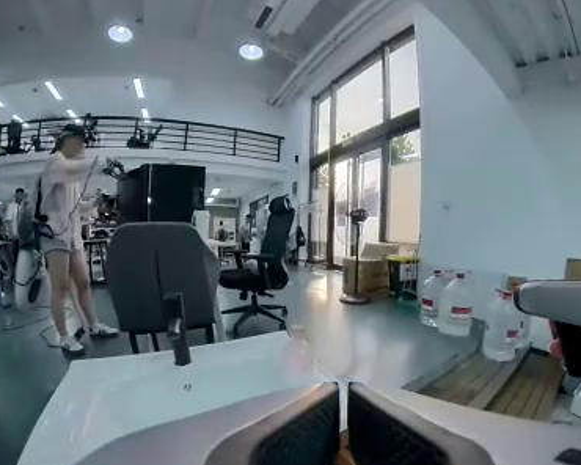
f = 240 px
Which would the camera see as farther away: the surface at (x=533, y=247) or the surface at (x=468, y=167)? the surface at (x=468, y=167)
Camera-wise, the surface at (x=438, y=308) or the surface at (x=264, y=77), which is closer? the surface at (x=438, y=308)
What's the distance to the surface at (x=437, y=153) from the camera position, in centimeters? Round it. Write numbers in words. two hundred fifty-five centimetres
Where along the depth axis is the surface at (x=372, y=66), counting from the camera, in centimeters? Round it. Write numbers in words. four hundred twelve centimetres
